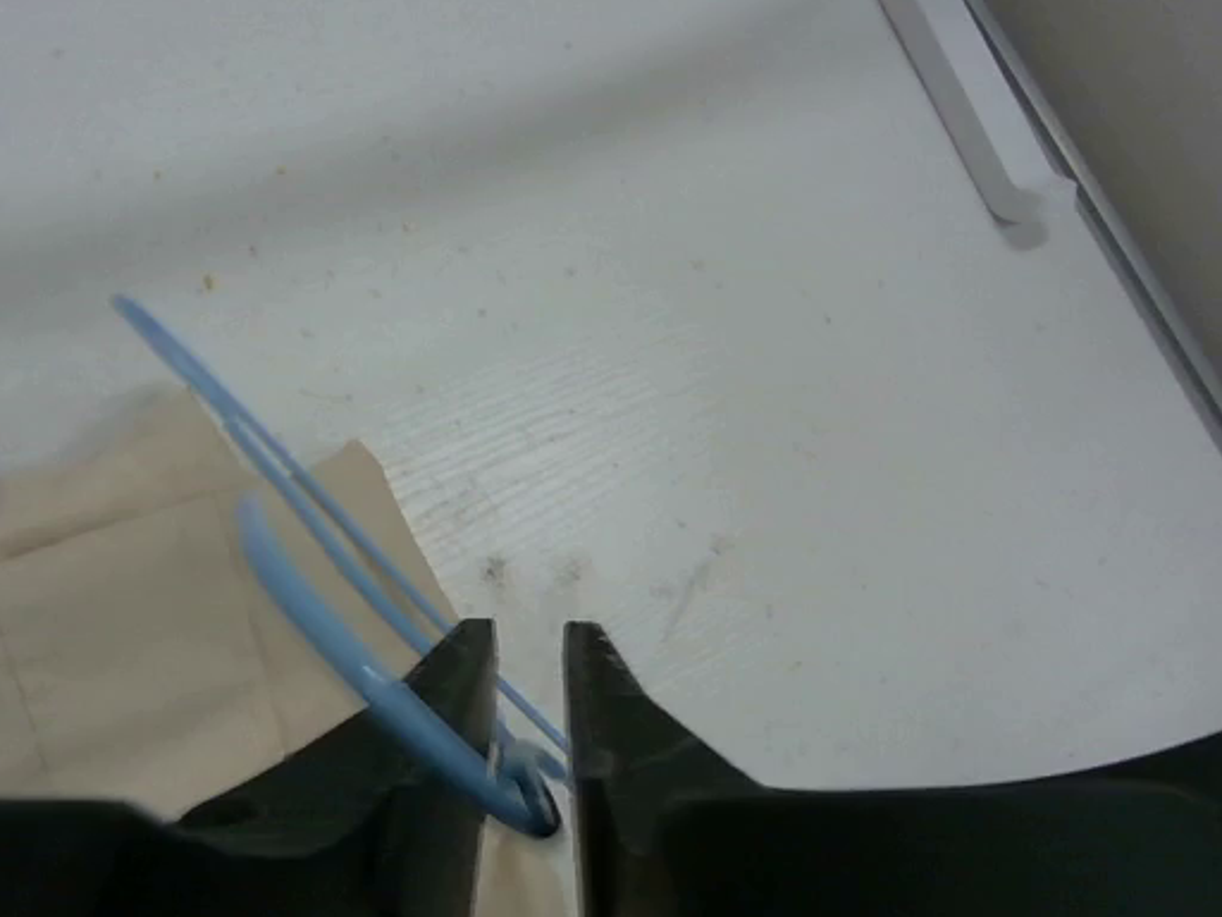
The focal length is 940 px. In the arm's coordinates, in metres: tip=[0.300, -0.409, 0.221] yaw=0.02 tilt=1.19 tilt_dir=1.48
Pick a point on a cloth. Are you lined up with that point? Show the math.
Cloth: pixel (60, 629)
Spot straight below the gripper: (420, 740)
Offset right in the picture ≈ -0.112 m
Offset up in the picture ≈ 0.026 m
Picture right, in the arm's axes = (cos(yaw), sin(yaw)) = (cos(0.02), sin(0.02)) = (1.000, 0.020)
Picture up, in the arm's axes = (-sin(yaw), cos(yaw)) = (-0.020, 1.000)
Move = offset right × picture right + offset up × picture up = -0.112 × (1.000, 0.020) + 0.026 × (-0.020, 1.000) = (-0.113, 0.024) m
New position = tip + move = (0.300, -0.409) + (-0.113, 0.024) = (0.187, -0.385) m
Length of the move = √((-0.113)² + 0.024²) = 0.116 m
Lined up (within 0.02 m)? 0.116 ≥ 0.02, so no
